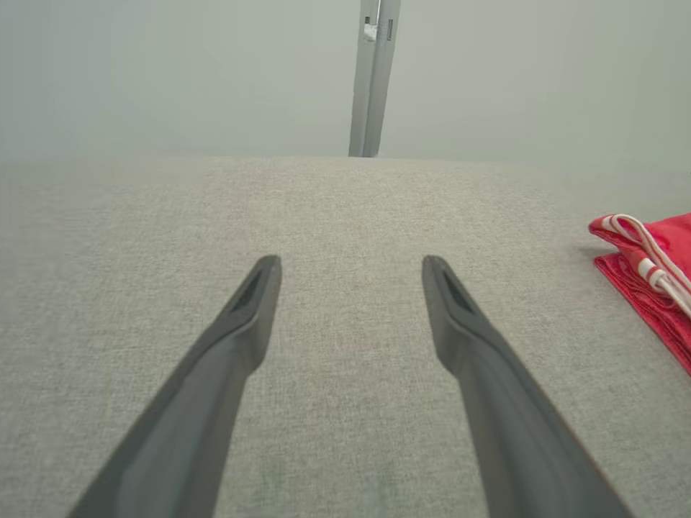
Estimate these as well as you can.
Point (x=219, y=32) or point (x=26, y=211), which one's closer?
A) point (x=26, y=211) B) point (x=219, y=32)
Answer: A) point (x=26, y=211)
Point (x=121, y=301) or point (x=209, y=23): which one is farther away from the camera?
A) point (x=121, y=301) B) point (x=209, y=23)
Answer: B) point (x=209, y=23)
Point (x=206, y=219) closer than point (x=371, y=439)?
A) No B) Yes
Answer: A) No
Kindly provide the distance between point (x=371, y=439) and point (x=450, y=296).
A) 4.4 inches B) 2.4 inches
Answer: A) 4.4 inches
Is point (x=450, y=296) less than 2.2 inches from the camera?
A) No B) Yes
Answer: A) No
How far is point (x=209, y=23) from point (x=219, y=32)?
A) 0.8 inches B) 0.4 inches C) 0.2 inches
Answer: A) 0.8 inches
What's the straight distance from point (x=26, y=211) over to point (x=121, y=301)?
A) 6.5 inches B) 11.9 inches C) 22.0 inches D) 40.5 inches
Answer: A) 6.5 inches
